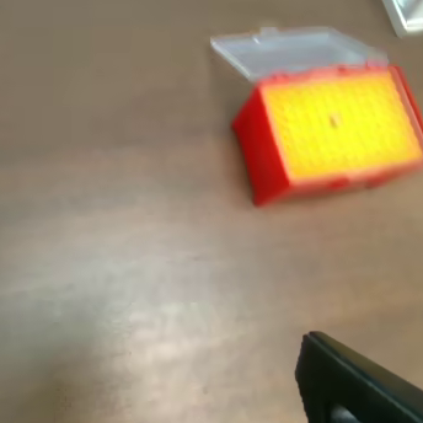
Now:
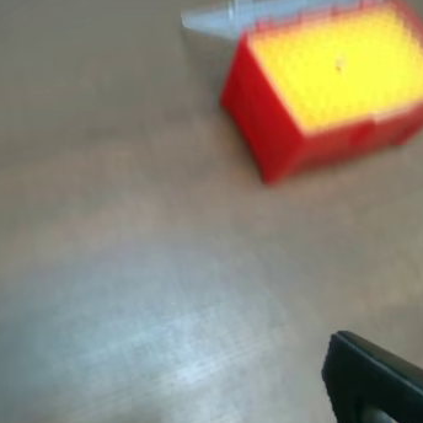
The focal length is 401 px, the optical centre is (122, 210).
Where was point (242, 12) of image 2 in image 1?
[266, 43]
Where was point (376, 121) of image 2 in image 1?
[350, 178]
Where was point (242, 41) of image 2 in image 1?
[257, 87]
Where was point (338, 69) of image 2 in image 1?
[332, 125]
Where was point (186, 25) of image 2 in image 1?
[214, 45]
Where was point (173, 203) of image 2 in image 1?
[177, 212]
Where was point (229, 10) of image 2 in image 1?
[255, 39]
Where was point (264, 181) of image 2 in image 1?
[256, 204]
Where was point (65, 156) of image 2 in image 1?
[93, 158]
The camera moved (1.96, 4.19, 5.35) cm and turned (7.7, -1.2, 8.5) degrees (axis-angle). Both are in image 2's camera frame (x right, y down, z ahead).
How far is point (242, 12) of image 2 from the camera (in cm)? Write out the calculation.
Match in image 1: (266, 43)
Lens distortion: small
With the camera's turn undone = (266, 43) rotated by (-7.7, 1.2, -8.5) degrees = (247, 83)
Disparity in y = 83 - 12 = 71 px
Pixels from centre = 83 - 210 = -127 px
Depth = (focal length × move down - pixels from centre × move ahead) / disparity = (401 × 4.19 - (-127) × 5.35) / 71 = (1680.19 - (-679.45)) / 71 = 2359.64 / 71 = 33.2 cm
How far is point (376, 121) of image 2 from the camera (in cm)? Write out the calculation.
Match in image 1: (350, 178)
Lens distortion: small
With the camera's turn undone = (350, 178) rotated by (-7.7, 1.2, -8.5) degrees = (356, 198)
Disparity in y = 198 - 121 = 77 px
Pixels from centre = 198 - 210 = -12 px
Depth = (focal length × move down - pixels from centre × move ahead) / disparity = (401 × 4.19 - (-12) × 5.35) / 77 = (1680.19 - (-64.2)) / 77 = 1744.39 / 77 = 22.7 cm
